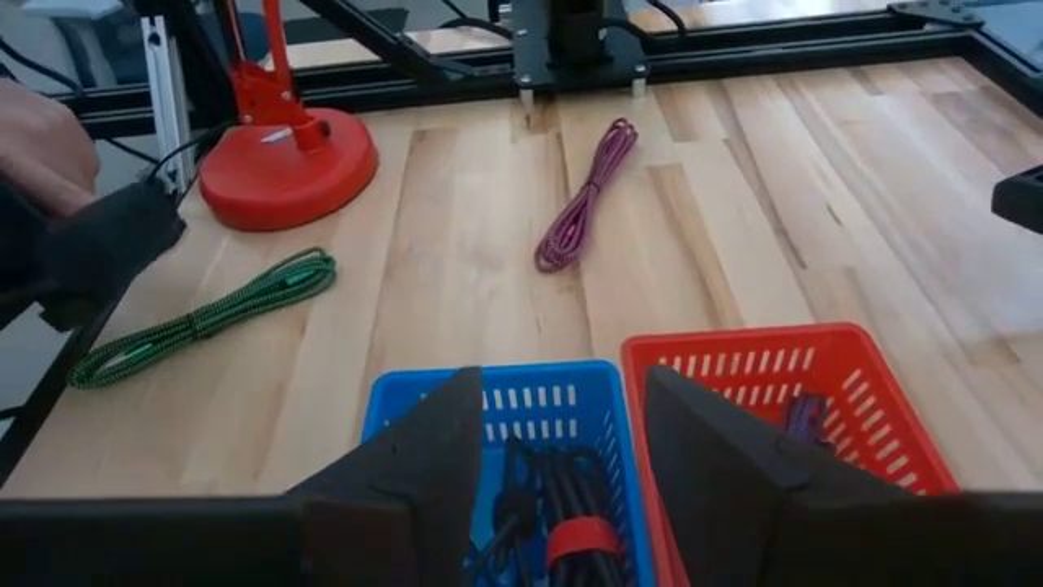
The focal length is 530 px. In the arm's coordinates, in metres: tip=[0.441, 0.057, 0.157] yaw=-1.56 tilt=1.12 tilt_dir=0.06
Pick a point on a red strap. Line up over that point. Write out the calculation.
Red strap: pixel (580, 535)
Spot straight below the gripper: (575, 567)
Offset right in the image ≈ 0.003 m
Offset up in the image ≈ 0.011 m
Image right, in the arm's axes = (cos(yaw), sin(yaw)) = (cos(-1.56), sin(-1.56)) = (0.011, -1.000)
Image up, in the arm's axes = (-sin(yaw), cos(yaw)) = (1.000, 0.011)
Move = offset right · image right + offset up · image up = 0.003 · (0.011, -1.000) + 0.011 · (1.000, 0.011) = (0.011, -0.003) m
Goal = tip + move = (0.441, 0.057) + (0.011, -0.003) = (0.452, 0.054) m
Length of the move = √(0.011² + (-0.003)²) = 0.011 m
Lined up before the move (within 0.02 m)? 0.011 < 0.02, so yes
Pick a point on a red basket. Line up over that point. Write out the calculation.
Red basket: pixel (758, 366)
Spot straight below the gripper: (575, 567)
Offset right in the image ≈ 0.096 m
Offset up in the image ≈ 0.091 m
Image right, in the arm's axes = (cos(yaw), sin(yaw)) = (cos(-1.56), sin(-1.56)) = (0.011, -1.000)
Image up, in the arm's axes = (-sin(yaw), cos(yaw)) = (1.000, 0.011)
Move = offset right · image right + offset up · image up = 0.096 · (0.011, -1.000) + 0.091 · (1.000, 0.011) = (0.092, -0.095) m
Goal = tip + move = (0.441, 0.057) + (0.092, -0.095) = (0.533, -0.038) m
Length of the move = √(0.092² + (-0.095)²) = 0.132 m
Lined up before the move (within 0.02 m)? 0.132 ≥ 0.02, so no
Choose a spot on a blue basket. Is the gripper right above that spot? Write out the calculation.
Blue basket: pixel (551, 405)
Spot straight below the gripper: (575, 567)
Offset right in the image ≈ -0.006 m
Offset up in the image ≈ 0.077 m
Image right, in the arm's axes = (cos(yaw), sin(yaw)) = (cos(-1.56), sin(-1.56)) = (0.011, -1.000)
Image up, in the arm's axes = (-sin(yaw), cos(yaw)) = (1.000, 0.011)
Move = offset right · image right + offset up · image up = -0.006 · (0.011, -1.000) + 0.077 · (1.000, 0.011) = (0.077, 0.007) m
Goal = tip + move = (0.441, 0.057) + (0.077, 0.007) = (0.518, 0.064) m
Length of the move = √(0.077² + 0.007²) = 0.077 m
Lined up (within 0.02 m)? 0.077 ≥ 0.02, so no
